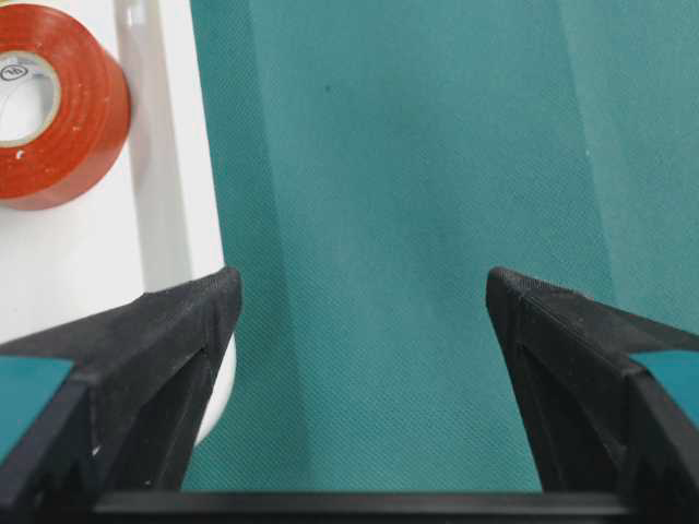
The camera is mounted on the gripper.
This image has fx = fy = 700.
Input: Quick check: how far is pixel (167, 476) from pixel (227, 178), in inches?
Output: roughly 5.9 in
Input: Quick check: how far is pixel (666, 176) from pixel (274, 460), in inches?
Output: roughly 6.6 in
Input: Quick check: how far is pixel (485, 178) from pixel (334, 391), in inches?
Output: roughly 3.6 in
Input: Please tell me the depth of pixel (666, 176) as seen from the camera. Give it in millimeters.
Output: roughly 240 mm
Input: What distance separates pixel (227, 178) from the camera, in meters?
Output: roughly 0.259 m
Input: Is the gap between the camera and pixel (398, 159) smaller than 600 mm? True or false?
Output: true
